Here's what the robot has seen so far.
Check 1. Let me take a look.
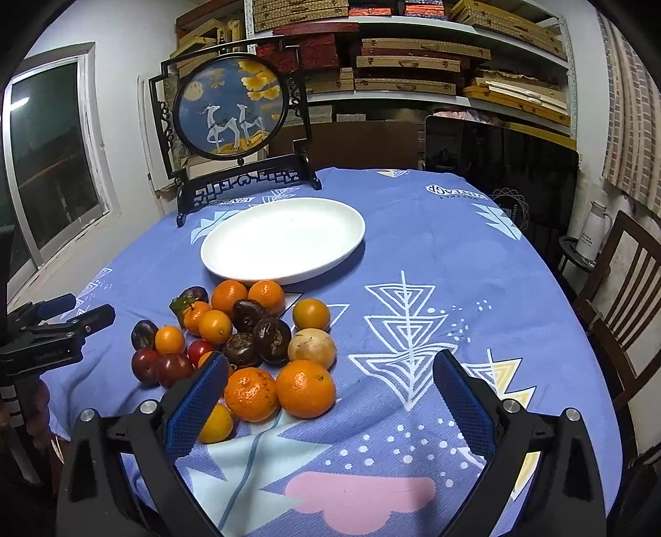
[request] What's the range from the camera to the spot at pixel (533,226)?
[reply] Around 109.8 cm
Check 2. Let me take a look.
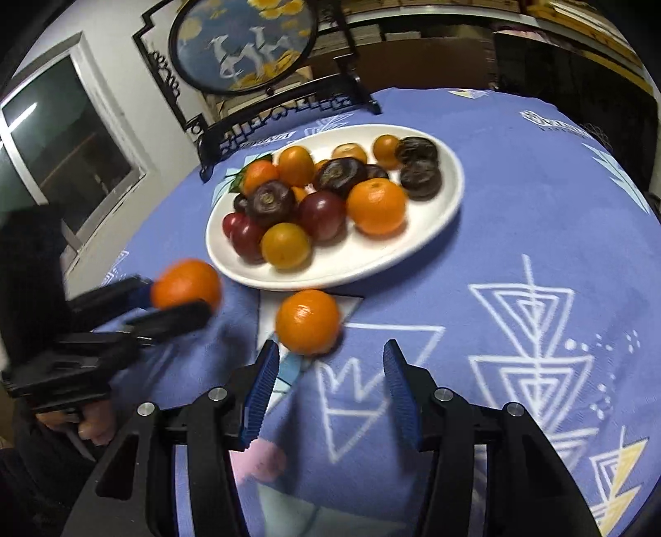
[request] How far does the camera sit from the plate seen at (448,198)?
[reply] Around 17.6 cm
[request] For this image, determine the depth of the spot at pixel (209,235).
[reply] Around 22.7 cm
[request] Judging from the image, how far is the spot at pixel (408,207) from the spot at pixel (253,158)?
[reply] Around 35.2 cm
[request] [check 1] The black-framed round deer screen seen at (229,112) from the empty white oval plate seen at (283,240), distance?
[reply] Around 42.1 cm
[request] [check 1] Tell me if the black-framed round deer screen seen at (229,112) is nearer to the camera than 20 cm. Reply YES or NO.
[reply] NO
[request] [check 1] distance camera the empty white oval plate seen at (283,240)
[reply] Around 41.6 cm
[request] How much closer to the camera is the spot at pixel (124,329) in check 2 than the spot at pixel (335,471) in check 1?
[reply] 5.0 cm
